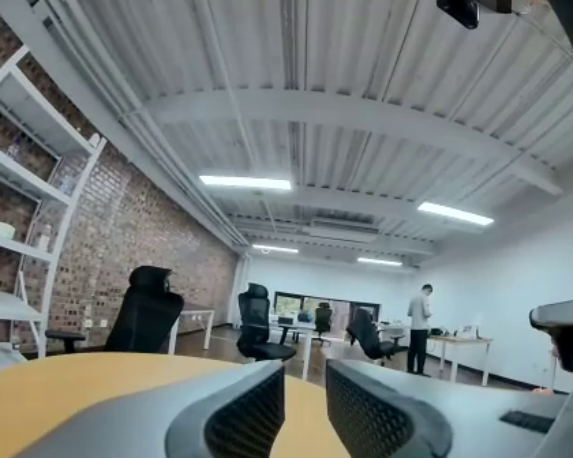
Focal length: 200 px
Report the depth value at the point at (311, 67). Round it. 1.6 m.
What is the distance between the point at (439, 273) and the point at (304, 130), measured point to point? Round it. 4.6 m.
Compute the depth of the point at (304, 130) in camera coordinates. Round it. 2.4 m.
